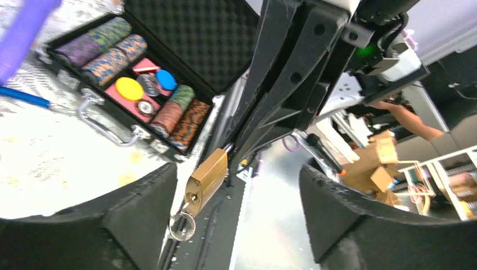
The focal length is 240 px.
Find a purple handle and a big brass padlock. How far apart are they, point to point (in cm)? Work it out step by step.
Purple handle: pixel (20, 35), depth ≈ 36.4 cm
Big brass padlock: pixel (206, 179), depth ≈ 13.9 cm
Gap in the image plane ≈ 36.1 cm
Depth gap = 36.4 - 13.9 = 22.5 cm
Total distance = sqrt(gap in the image plane^2 + depth gap^2) = sqrt(36.1^2 + 22.5^2) = 42.5 cm
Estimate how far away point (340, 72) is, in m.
0.183
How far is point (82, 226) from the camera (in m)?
0.061
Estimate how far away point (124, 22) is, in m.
0.503
